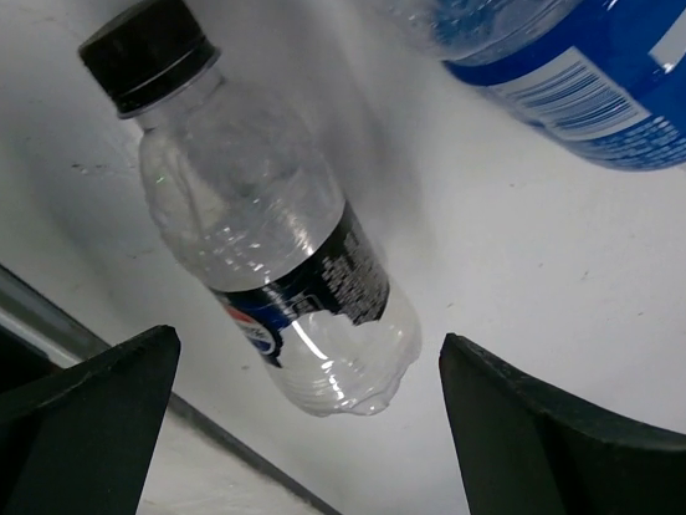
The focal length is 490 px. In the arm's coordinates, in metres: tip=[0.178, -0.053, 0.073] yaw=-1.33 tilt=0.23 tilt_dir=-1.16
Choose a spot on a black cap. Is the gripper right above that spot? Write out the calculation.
Black cap: pixel (150, 49)
Where the gripper would land: (303, 322)
Offset right in the image ≈ -0.028 m
Offset up in the image ≈ 0.074 m
Image right, in the arm's axes = (cos(yaw), sin(yaw)) = (cos(-1.33), sin(-1.33)) = (0.238, -0.971)
Image up, in the arm's axes = (-sin(yaw), cos(yaw)) = (0.971, 0.238)
Move = offset right · image right + offset up · image up = -0.028 · (0.238, -0.971) + 0.074 · (0.971, 0.238) = (0.065, 0.045) m
Target = tip + move = (0.178, -0.053) + (0.065, 0.045) = (0.243, -0.008) m
Distance to move = √(0.065² + 0.045²) = 0.079 m
Lined up (within 0.02 m)? 0.079 ≥ 0.02, so no
